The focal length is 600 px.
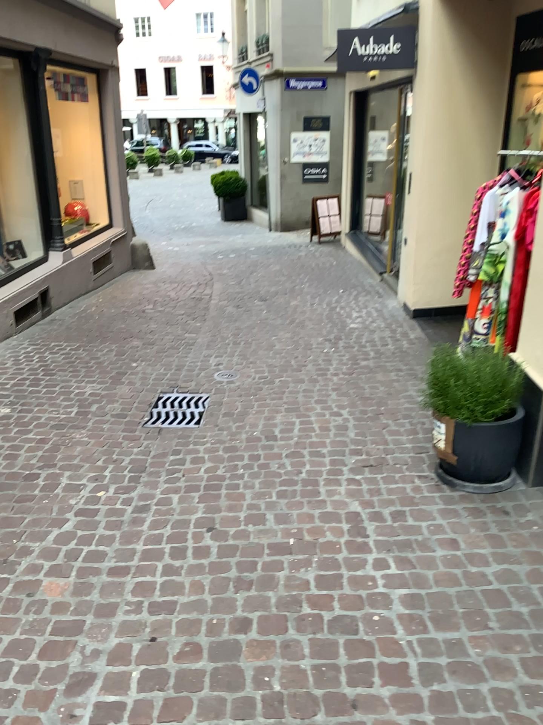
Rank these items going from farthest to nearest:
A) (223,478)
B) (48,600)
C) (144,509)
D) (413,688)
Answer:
(223,478) → (144,509) → (48,600) → (413,688)

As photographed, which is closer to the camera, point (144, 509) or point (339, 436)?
point (144, 509)

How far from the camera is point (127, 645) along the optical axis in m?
2.05

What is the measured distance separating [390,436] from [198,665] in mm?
1989

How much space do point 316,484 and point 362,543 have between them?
567 mm

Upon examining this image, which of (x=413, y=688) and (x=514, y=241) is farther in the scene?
(x=514, y=241)

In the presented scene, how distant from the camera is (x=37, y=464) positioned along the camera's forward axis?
3.30 m

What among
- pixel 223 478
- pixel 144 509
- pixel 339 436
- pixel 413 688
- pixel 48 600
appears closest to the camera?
pixel 413 688

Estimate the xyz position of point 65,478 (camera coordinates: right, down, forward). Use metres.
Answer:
(-1.08, 0.65, 3.16)

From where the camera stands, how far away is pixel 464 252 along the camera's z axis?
348 centimetres

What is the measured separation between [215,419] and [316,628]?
6.64ft

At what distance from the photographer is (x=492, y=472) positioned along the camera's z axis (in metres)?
2.90

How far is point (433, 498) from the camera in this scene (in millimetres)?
2893

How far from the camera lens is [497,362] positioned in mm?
3008

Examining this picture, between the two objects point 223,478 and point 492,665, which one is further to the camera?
point 223,478

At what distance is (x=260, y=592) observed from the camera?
7.54 ft

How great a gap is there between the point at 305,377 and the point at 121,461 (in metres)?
1.77

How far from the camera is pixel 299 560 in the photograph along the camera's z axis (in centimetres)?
248

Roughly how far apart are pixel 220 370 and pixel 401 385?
144 cm

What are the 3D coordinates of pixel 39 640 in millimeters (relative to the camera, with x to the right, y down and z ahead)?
(-797, 985, 2076)

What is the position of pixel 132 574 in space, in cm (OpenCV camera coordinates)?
(-55, 88, 241)

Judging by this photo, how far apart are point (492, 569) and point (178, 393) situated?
2614 mm

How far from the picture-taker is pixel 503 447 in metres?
2.86
